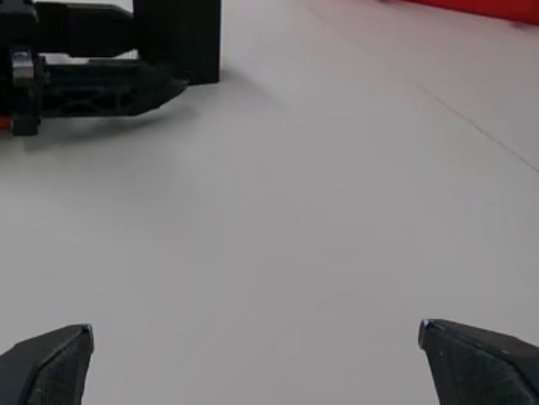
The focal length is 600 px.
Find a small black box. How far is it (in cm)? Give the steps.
Location: (177, 5)
Endpoints: (136, 27), (219, 27)
Span in the image = 219 − 136 = 83 px
True span ≈ 4.3 cm
Distance = focal length × true span / span in the image = 600 × 4.3 / 83 = 31.1 cm
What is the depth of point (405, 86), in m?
0.344
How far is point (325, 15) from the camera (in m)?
0.405
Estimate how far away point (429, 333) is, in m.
0.103
